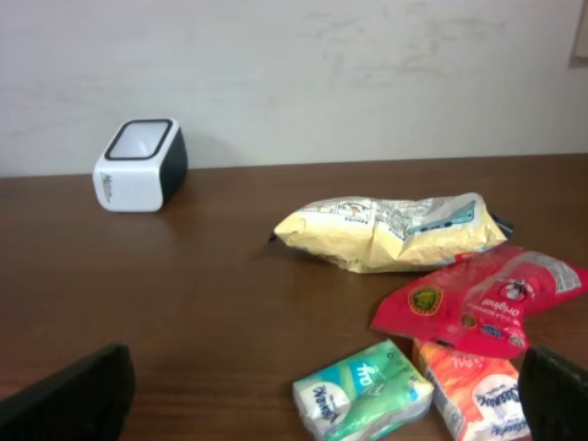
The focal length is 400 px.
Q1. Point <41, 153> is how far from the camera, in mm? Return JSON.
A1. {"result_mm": 665}

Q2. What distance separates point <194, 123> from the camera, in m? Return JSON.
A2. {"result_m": 0.614}

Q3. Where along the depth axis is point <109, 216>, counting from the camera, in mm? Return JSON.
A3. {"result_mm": 532}

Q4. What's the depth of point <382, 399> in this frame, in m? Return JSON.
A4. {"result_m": 0.229}

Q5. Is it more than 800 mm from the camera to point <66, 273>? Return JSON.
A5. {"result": false}

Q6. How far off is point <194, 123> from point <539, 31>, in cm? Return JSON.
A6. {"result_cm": 50.0}

